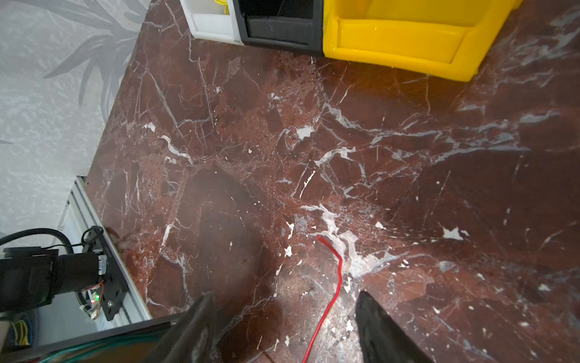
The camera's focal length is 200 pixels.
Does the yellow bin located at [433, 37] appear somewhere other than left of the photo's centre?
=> Yes.
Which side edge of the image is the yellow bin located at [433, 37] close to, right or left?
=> Right.
